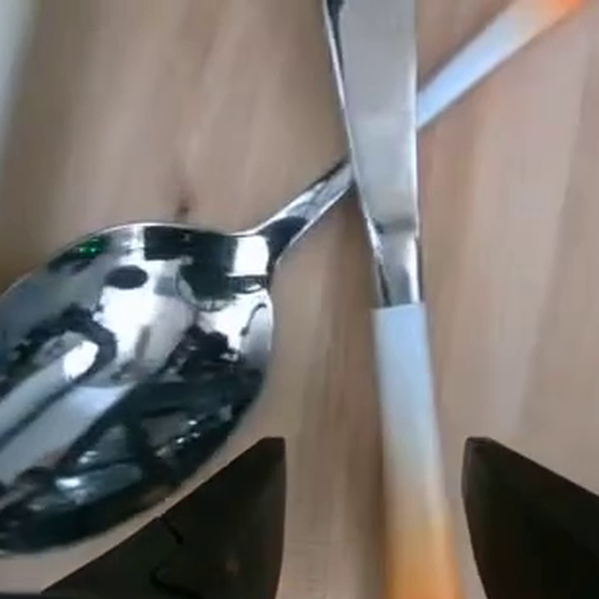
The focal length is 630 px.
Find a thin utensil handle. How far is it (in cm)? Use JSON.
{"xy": [491, 49], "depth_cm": 12.5}
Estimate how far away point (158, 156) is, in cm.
11.2
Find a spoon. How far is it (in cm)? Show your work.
Position in the image: (98, 382)
Endpoints: (70, 246), (214, 452)
Span in the image = √((214 - 70)² + (452 - 246)²) = 251 px
Physical span ≈ 4.2 cm
Distance = focal length × physical span / span in the image = 630 × 4.2 / 251 = 10.5 cm
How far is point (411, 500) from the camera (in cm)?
11.7
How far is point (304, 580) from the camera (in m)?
0.120
